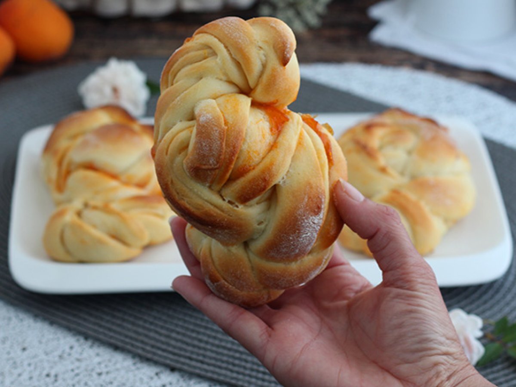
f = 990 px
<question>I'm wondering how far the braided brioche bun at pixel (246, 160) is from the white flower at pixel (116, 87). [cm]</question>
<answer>about 37 cm</answer>
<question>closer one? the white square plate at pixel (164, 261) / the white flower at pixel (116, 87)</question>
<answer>the white square plate</answer>
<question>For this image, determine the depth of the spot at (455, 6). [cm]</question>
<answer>about 95 cm</answer>
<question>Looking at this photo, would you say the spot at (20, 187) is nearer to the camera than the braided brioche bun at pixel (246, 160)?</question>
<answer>no</answer>
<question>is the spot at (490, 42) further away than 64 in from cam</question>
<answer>no</answer>
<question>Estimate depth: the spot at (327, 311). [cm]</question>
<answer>about 55 cm</answer>
